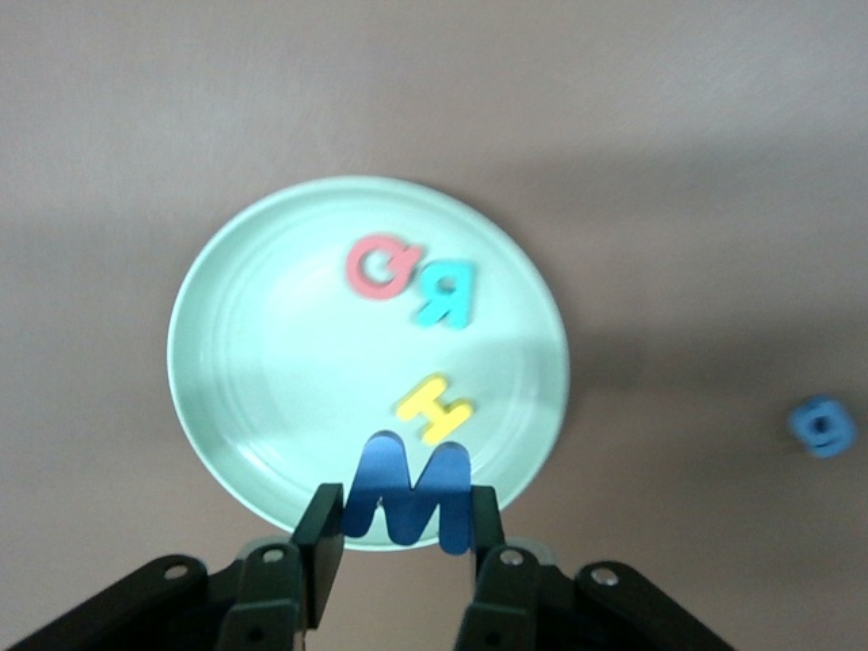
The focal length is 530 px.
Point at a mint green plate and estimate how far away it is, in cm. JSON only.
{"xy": [290, 366], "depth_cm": 28.3}
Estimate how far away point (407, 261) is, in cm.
25.6
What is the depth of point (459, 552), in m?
0.147
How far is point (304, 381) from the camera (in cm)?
28.6
